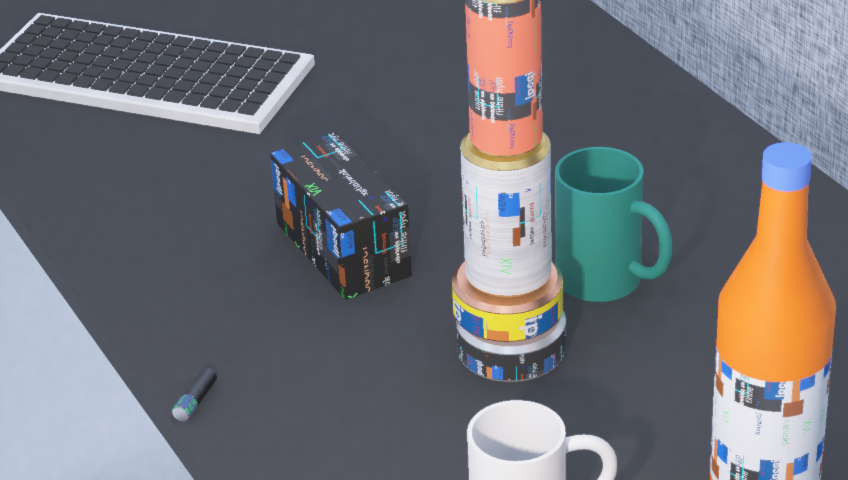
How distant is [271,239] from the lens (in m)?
1.776

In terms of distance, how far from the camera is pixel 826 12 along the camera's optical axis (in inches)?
80.89

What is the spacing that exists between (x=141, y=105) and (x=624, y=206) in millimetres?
529

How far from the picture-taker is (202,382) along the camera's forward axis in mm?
1600

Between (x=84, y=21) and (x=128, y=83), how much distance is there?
0.136m

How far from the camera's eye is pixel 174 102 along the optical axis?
1.939 m

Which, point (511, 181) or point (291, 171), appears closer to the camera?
point (511, 181)

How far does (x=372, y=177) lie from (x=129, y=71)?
0.378 meters

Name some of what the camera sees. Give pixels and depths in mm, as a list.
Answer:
- bottle (774, 339): 1338 mm
- can (507, 219): 1532 mm

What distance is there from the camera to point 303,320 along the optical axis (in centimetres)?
168.1

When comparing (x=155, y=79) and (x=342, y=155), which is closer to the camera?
(x=342, y=155)

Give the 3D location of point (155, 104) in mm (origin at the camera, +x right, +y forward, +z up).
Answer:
(-249, 1939, 126)

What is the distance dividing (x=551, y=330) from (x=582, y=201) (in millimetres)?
108

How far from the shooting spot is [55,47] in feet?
6.656

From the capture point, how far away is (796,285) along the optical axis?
133.0cm

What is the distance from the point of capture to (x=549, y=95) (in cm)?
194.9

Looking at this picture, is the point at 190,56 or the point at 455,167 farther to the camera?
the point at 190,56

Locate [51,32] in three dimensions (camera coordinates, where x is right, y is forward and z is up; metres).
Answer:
(-0.366, 2.053, 0.204)
